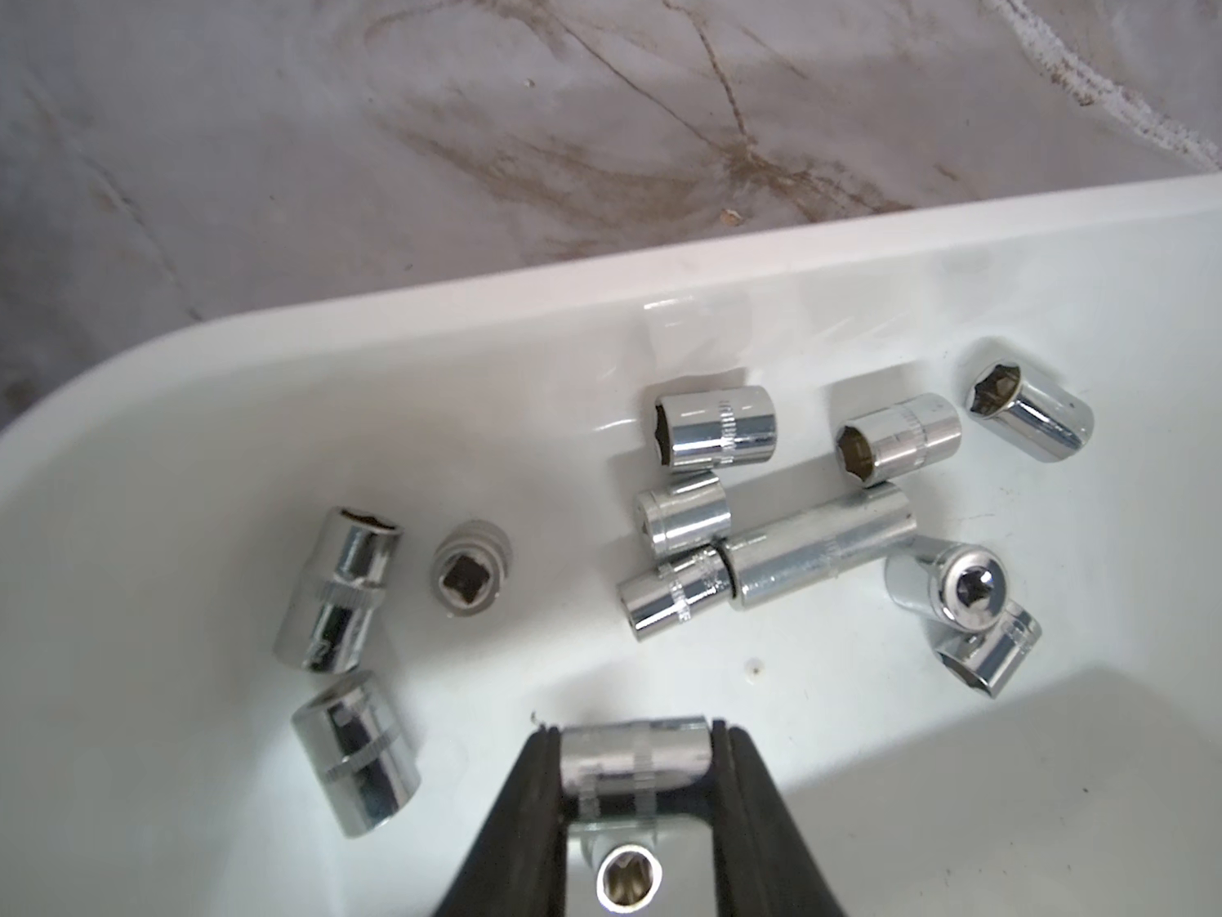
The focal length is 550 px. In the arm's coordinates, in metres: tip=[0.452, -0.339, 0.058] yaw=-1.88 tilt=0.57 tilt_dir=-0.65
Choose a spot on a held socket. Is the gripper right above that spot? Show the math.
Held socket: pixel (631, 763)
Going straight down, the gripper lands at: (640, 758)
Gap right in the picture ≈ -0.004 m
Gap up in the picture ≈ 0.005 m
Picture right, in the arm's axes = (cos(yaw), sin(yaw)) = (cos(-1.88), sin(-1.88)) = (-0.304, -0.953)
Picture up, in the arm's axes = (-sin(yaw), cos(yaw)) = (0.953, -0.304)
Move = gap right · picture right + gap up · picture up = -0.004 · (-0.304, -0.953) + 0.005 · (0.953, -0.304) = (0.006, 0.002) m
Target = tip + move = (0.452, -0.339) + (0.006, 0.002) = (0.458, -0.337) m
Length of the move = √(0.006² + 0.002²) = 0.006 m
Lined up (within 0.02 m)? 0.006 < 0.02, so yes
